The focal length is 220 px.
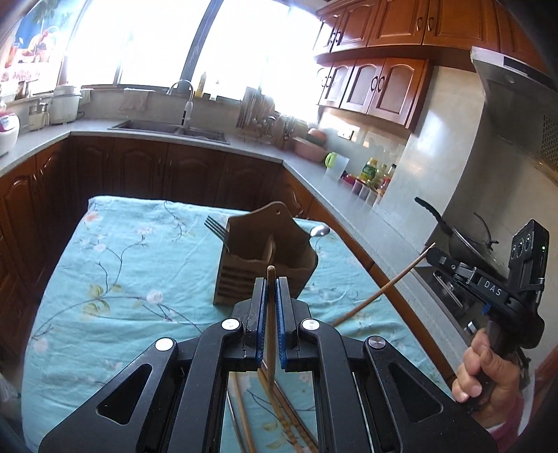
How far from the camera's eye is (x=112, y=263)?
326mm

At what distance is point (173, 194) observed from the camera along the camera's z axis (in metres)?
1.24

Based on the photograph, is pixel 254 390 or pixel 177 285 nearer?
pixel 254 390

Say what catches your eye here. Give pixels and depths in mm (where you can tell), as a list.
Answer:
- wooden utensil holder (265, 265)
- teal flowered cloth (122, 279): 312 mm
- sink (174, 127): 1340 mm
- spoon (319, 230)
- wok (464, 244)
- wooden chopstick (270, 324)

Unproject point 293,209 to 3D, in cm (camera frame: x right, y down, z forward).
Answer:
(13.4, -10.2, 113.4)

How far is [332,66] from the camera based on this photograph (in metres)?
1.27

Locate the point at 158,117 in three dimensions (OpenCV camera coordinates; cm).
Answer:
(-85.4, -86.9, 135.7)

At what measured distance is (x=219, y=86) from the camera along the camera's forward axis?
4.689 ft

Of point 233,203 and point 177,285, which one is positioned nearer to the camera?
point 177,285

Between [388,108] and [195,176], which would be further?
[195,176]

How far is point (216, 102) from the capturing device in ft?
4.75

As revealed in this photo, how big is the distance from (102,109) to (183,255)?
1.69 metres

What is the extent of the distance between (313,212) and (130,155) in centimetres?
106.4

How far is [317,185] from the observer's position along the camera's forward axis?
1037 mm

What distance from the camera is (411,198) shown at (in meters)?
0.80

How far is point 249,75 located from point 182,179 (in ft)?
3.74

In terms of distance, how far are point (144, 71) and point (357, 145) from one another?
187.4 centimetres

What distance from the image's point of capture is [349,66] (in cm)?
109.2
